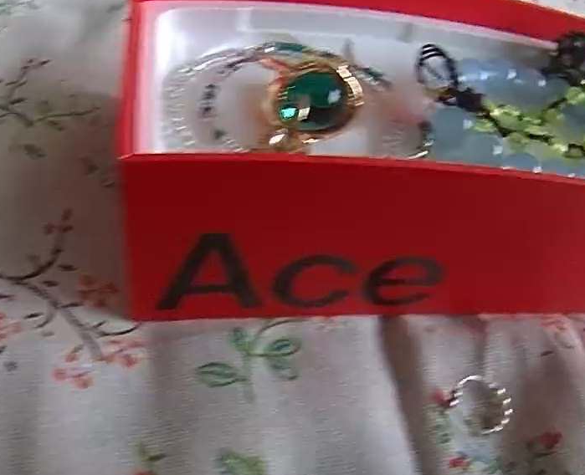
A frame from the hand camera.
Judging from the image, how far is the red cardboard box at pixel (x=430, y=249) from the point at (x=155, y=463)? 8.2 cm
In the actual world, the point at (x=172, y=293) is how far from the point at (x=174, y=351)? 1.5 cm
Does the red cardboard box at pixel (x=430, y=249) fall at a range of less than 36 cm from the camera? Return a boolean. true
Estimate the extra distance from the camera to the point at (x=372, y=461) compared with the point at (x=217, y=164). 2.3 cm
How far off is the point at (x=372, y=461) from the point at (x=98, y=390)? 6.8 cm
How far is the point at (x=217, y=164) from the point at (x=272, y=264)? 3.5 cm
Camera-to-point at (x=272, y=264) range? 14.4 cm
